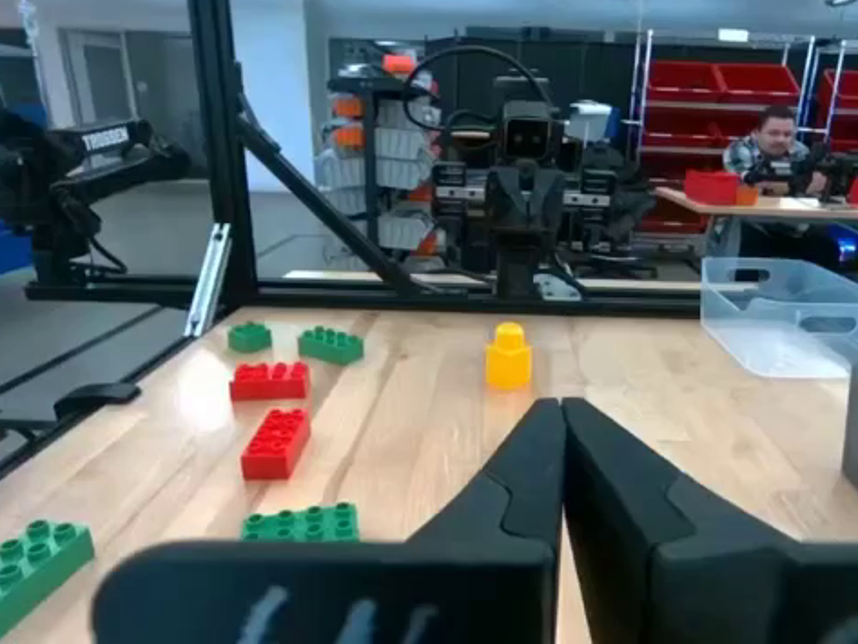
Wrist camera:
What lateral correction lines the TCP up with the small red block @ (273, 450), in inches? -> 7 in left
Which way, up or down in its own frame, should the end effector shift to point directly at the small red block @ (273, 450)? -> down
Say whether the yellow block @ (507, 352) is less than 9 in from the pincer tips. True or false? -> false
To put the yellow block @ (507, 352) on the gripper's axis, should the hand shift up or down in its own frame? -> down
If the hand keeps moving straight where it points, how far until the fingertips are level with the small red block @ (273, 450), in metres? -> about 0.25 m
